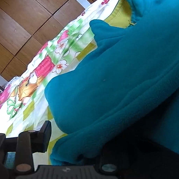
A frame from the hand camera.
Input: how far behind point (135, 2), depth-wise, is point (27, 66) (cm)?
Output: 180.0
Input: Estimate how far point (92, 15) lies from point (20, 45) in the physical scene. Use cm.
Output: 176.0
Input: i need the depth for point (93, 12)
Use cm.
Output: 48.9
